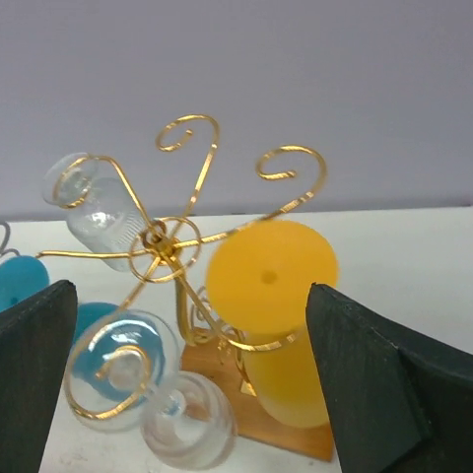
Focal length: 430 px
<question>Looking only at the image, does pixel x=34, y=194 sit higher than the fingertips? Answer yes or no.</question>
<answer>yes</answer>
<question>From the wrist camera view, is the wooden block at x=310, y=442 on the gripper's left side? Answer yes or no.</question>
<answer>no</answer>
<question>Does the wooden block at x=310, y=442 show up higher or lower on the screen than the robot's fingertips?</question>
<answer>lower</answer>
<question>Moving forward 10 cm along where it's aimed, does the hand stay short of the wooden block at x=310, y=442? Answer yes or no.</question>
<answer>no</answer>
